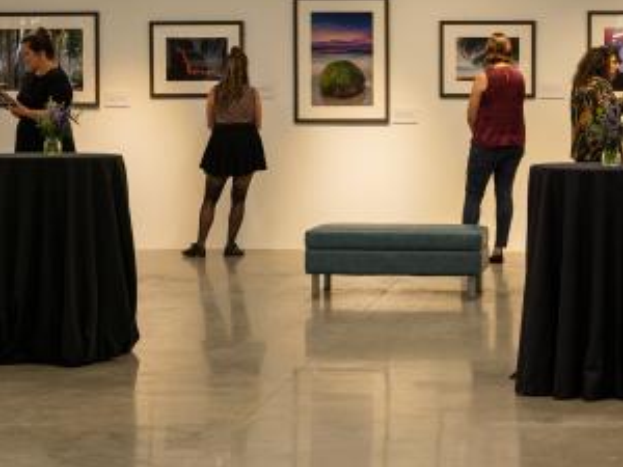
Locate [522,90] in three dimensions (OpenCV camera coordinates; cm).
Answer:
(166, -113, 1621)

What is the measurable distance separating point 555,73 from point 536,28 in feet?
1.39

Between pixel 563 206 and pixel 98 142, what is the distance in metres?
9.00

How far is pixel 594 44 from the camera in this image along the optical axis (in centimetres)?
1748

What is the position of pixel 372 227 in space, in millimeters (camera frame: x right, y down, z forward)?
(426, -43, 14384)

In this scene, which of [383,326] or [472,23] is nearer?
[383,326]

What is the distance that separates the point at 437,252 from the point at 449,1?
4.28m

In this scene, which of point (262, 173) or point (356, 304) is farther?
point (262, 173)

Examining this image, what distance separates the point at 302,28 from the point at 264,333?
5959 mm

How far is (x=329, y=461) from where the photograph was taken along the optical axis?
8.44 meters

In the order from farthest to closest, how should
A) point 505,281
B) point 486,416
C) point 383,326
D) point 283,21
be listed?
point 283,21 > point 505,281 > point 383,326 > point 486,416

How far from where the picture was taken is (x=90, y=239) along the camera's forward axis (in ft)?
35.9

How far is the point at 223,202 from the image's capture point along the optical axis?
18.1 metres

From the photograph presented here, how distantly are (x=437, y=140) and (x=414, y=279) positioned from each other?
9.12 feet

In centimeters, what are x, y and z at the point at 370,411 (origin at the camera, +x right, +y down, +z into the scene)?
(27, 83, 959)

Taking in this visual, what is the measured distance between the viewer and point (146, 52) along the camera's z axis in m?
18.1

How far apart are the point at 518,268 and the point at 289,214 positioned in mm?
2554

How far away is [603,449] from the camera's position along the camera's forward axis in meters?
8.64

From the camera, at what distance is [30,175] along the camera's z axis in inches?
430

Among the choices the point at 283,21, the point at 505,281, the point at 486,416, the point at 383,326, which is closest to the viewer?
the point at 486,416

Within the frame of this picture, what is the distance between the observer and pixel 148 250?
17973 millimetres

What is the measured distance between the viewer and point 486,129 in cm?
1621
